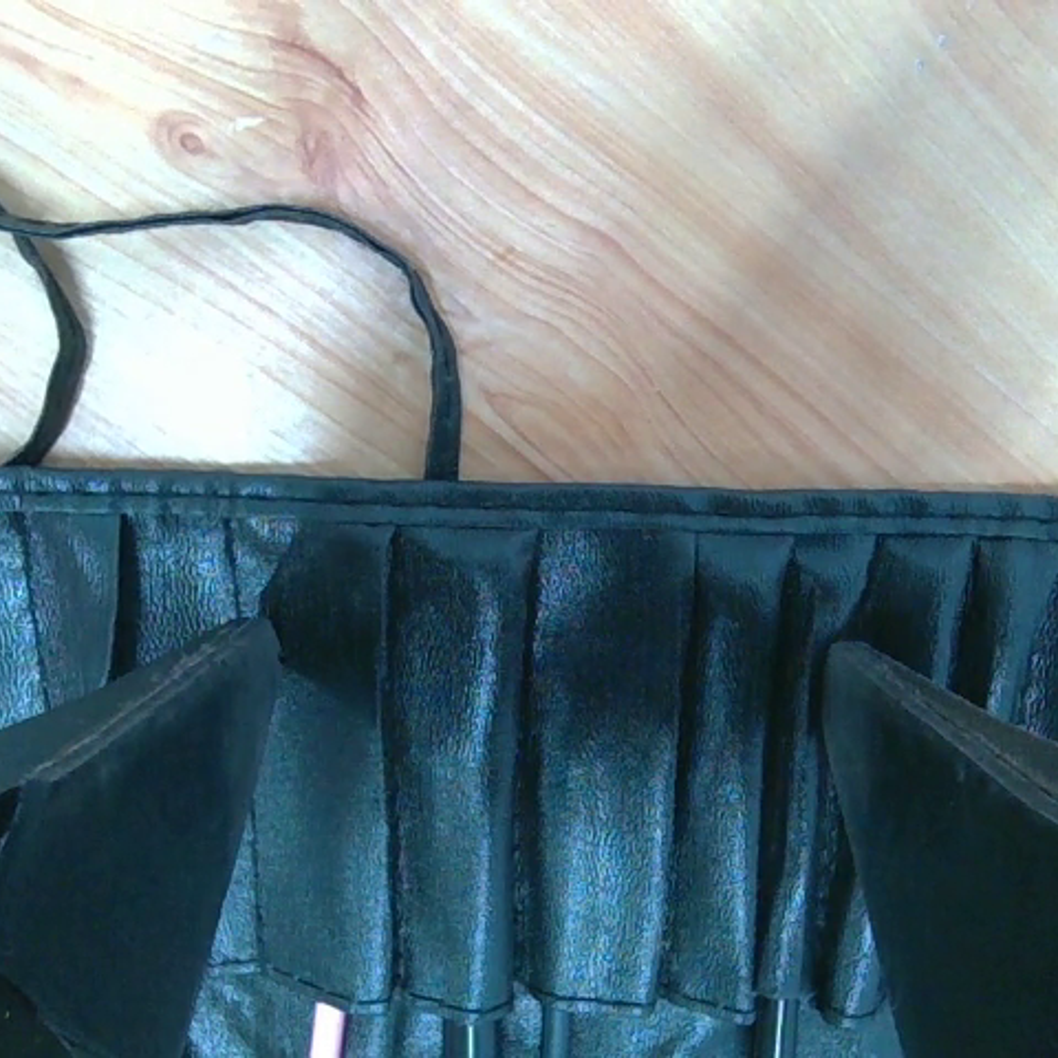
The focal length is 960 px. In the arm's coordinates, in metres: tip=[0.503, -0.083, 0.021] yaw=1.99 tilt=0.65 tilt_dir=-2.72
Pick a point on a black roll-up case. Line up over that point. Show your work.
Black roll-up case: at (591, 640)
Where the gripper would land: (545, 657)
Error right in the picture: about 0.007 m
Error up in the picture: about 0.003 m
Picture right, in the arm's axes = (cos(yaw), sin(yaw)) = (cos(1.99), sin(1.99)) = (-0.407, 0.913)
Picture up, in the arm's axes = (-sin(yaw), cos(yaw)) = (-0.913, -0.407)
Move = error right * picture right + error up * picture up = 0.007 * (-0.407, 0.913) + 0.003 * (-0.913, -0.407) = (-0.006, 0.005) m
Goal = tip + move = (0.503, -0.083) + (-0.006, 0.005) = (0.497, -0.078) m
Length of the move = sqrt((-0.006)^2 + 0.005^2) = 0.008 m
Lined up before moving (within 0.02 m)? 0.008 < 0.02, so yes
